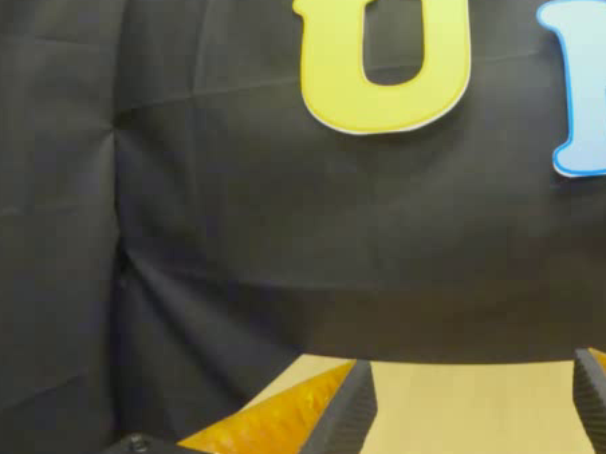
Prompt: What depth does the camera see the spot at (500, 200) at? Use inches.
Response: I'd say 17.2 in.

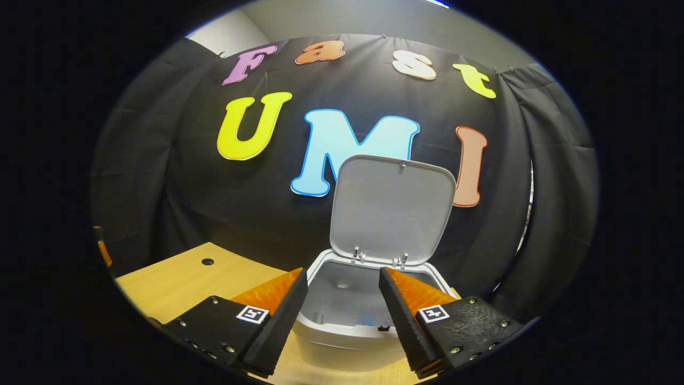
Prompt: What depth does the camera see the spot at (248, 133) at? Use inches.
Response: I'd say 18.9 in.

